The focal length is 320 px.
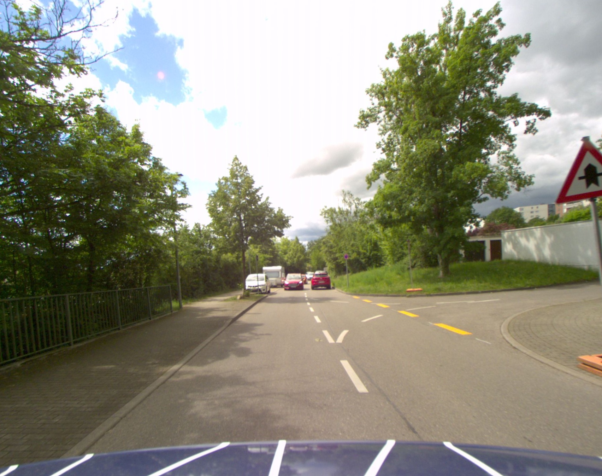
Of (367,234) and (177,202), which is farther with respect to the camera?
(367,234)

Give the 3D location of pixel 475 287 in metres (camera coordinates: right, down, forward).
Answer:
(9.06, 2.63, 17.18)

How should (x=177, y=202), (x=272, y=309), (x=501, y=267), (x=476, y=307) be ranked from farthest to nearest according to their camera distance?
(x=501, y=267), (x=272, y=309), (x=476, y=307), (x=177, y=202)

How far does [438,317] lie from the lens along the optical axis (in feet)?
33.5

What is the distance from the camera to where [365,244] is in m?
40.1

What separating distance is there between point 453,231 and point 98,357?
1832 centimetres

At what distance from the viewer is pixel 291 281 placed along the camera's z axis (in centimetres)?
3146

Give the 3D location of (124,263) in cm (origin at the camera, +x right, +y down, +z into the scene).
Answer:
(-652, 96, 1146)

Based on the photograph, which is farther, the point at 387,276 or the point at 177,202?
the point at 387,276

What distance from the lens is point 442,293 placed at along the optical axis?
17.1 meters

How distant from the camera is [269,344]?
7.36 m

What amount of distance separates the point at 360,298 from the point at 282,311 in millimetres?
6922

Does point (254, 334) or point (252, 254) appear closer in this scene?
point (254, 334)

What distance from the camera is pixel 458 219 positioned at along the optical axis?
66.1 feet

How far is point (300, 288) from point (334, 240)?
13.6 meters

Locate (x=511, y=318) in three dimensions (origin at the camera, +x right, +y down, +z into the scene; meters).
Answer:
(5.84, 2.28, 9.15)

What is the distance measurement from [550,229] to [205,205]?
844 inches

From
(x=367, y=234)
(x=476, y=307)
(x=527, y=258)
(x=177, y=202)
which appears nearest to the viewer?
(x=177, y=202)

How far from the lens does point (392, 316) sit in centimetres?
1081

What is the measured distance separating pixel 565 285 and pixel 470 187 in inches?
270

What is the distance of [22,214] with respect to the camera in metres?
7.67

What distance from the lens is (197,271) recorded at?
914 inches

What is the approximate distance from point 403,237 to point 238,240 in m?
17.4
